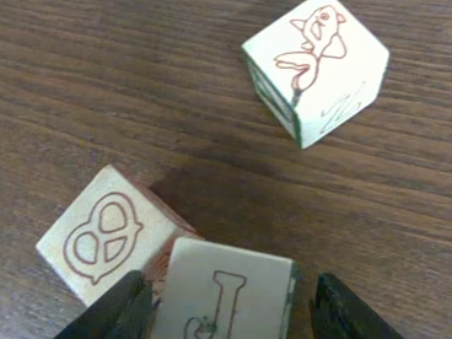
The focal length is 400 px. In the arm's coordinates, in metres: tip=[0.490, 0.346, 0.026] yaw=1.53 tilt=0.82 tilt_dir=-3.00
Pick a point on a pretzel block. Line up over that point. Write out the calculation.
Pretzel block: pixel (105, 248)
Spot straight below the gripper: (228, 292)
Offset right in the picture ≈ -0.033 m
Offset up in the picture ≈ 0.011 m
Picture right, in the arm's axes = (cos(yaw), sin(yaw)) = (cos(1.53), sin(1.53)) = (0.041, 0.999)
Picture up, in the arm's axes = (-sin(yaw), cos(yaw)) = (-0.999, 0.041)
Move = offset right * picture right + offset up * picture up = -0.033 * (0.041, 0.999) + 0.011 * (-0.999, 0.041) = (-0.012, -0.033) m
Goal = tip + move = (0.490, 0.346) + (-0.012, -0.033) = (0.478, 0.313) m
Distance to move = sqrt((-0.012)^2 + (-0.033)^2) = 0.035 m
Lined up to begin with (within 0.02 m)? 0.035 >= 0.02, so no
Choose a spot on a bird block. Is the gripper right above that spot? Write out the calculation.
Bird block: pixel (316, 65)
Spot straight below the gripper: (228, 292)
Offset right in the picture ≈ 0.025 m
Offset up in the picture ≈ 0.060 m
Picture right, in the arm's axes = (cos(yaw), sin(yaw)) = (cos(1.53), sin(1.53)) = (0.041, 0.999)
Picture up, in the arm's axes = (-sin(yaw), cos(yaw)) = (-0.999, 0.041)
Move = offset right * picture right + offset up * picture up = 0.025 * (0.041, 0.999) + 0.060 * (-0.999, 0.041) = (-0.059, 0.027) m
Goal = tip + move = (0.490, 0.346) + (-0.059, 0.027) = (0.431, 0.373) m
Distance to move = sqrt((-0.059)^2 + 0.027^2) = 0.065 m
Lined up (within 0.02 m)? 0.065 >= 0.02, so no
